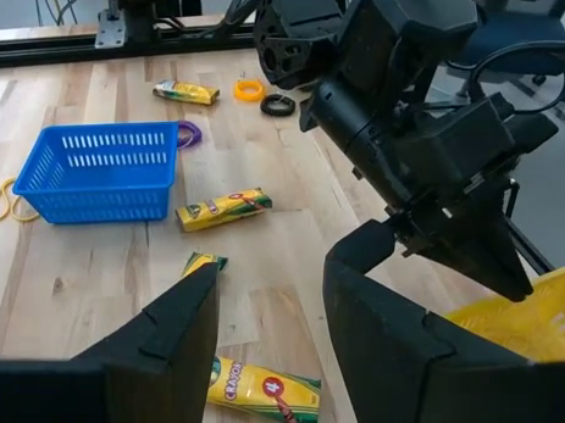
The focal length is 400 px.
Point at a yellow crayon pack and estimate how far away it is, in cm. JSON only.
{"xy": [204, 215], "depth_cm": 39.8}
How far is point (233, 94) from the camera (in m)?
0.609
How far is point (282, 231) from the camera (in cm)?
41.0
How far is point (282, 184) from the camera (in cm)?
46.2
